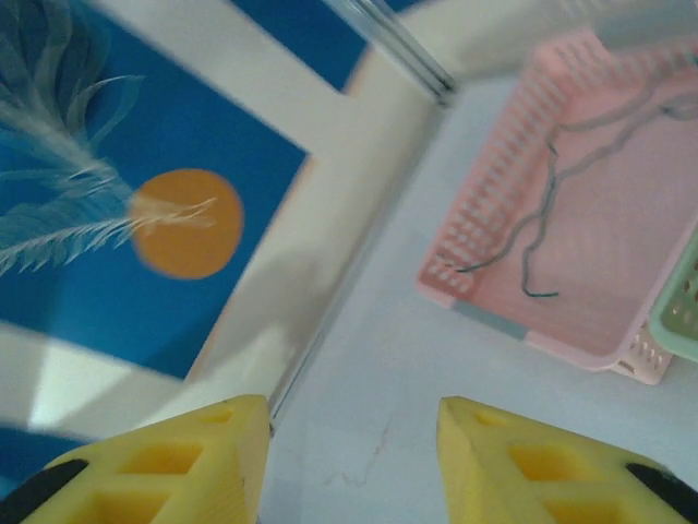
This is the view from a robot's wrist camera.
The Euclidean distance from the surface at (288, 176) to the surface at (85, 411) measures 45.4cm.
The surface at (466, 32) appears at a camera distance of 61.4cm.
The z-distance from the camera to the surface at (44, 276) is 55.1cm.
